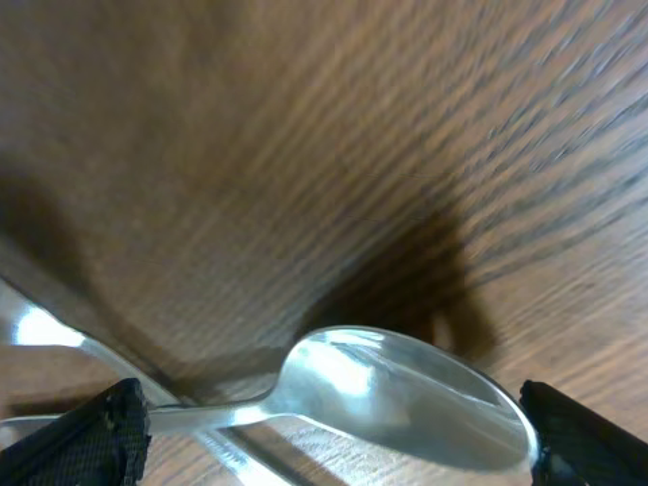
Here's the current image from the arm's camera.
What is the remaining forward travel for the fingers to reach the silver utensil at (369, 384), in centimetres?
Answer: 0.8 centimetres.
